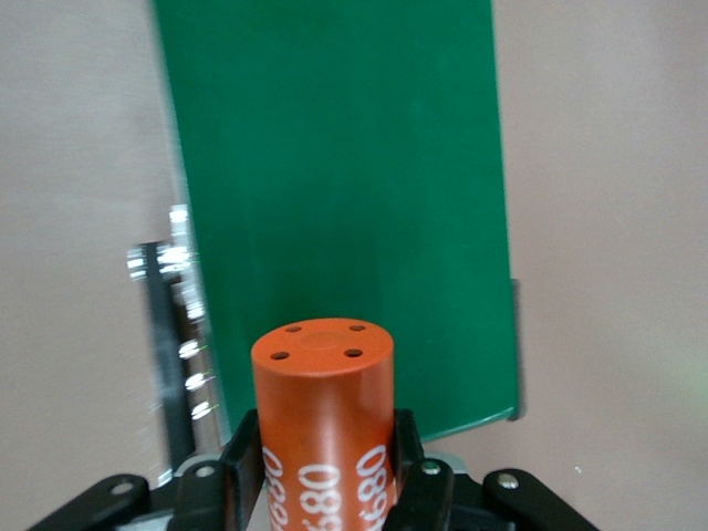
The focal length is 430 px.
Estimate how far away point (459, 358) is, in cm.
21.6
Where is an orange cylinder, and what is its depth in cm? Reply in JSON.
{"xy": [323, 371], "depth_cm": 11.8}
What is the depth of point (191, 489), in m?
0.107
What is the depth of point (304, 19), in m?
0.178
